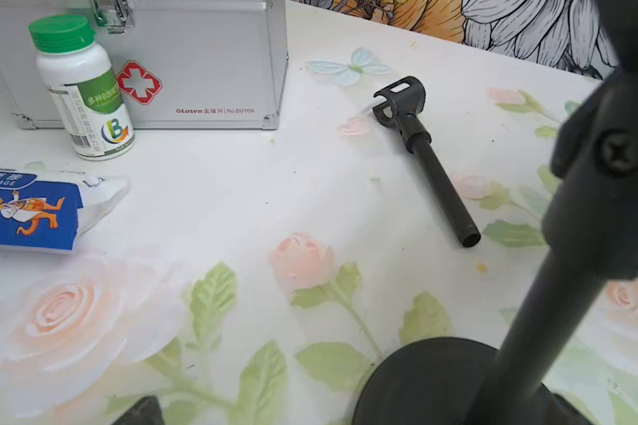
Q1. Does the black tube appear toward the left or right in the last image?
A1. Right.

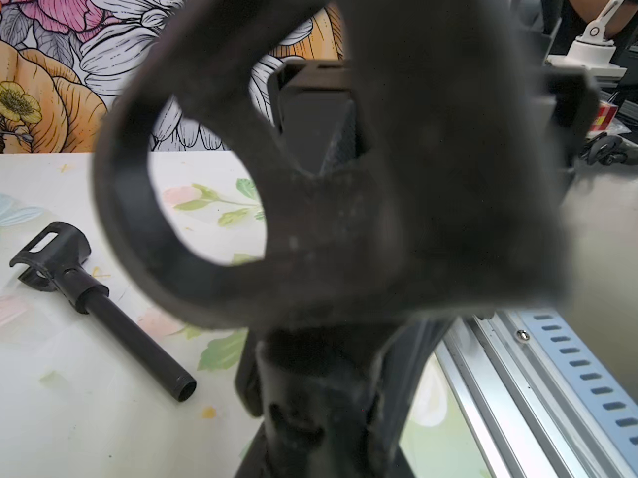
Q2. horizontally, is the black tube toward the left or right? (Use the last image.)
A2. Left.

